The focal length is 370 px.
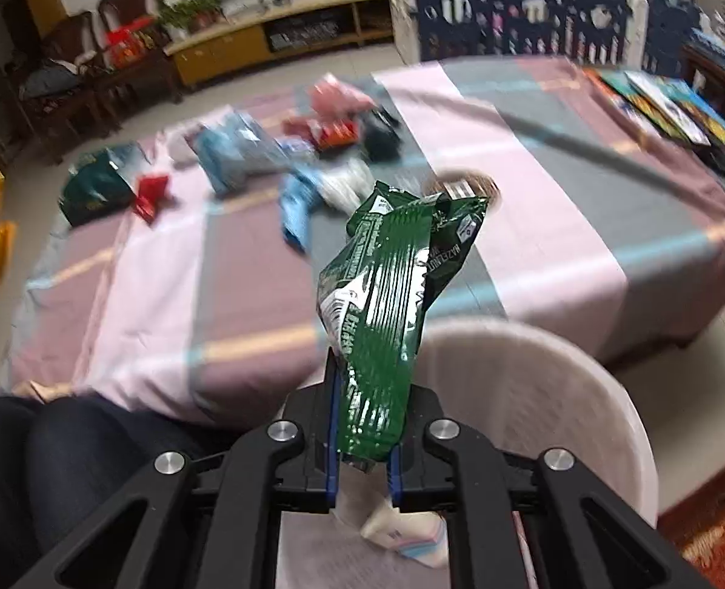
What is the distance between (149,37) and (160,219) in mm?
2343

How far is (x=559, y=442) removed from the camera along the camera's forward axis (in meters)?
0.284

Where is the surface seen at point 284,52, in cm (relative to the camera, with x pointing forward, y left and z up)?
(197.6, 50.4, 152.9)

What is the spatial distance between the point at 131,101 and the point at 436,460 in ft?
10.594

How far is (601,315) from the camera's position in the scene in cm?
30.2

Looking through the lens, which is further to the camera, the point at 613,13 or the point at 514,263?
the point at 613,13

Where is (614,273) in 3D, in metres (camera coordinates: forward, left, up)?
(0.291, -0.235, 0.015)

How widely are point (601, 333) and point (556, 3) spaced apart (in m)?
1.648

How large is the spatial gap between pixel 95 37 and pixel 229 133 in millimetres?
2931

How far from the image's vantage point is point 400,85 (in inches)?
22.30

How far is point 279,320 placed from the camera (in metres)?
0.324

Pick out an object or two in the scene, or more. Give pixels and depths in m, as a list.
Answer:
- white woven basket (570,386): 0.254 m

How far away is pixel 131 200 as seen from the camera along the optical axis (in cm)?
48.1

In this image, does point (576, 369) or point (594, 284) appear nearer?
point (576, 369)

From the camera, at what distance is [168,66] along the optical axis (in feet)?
6.027

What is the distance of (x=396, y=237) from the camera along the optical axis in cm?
10.3

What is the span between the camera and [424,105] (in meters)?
0.509

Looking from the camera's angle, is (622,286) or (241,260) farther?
(241,260)
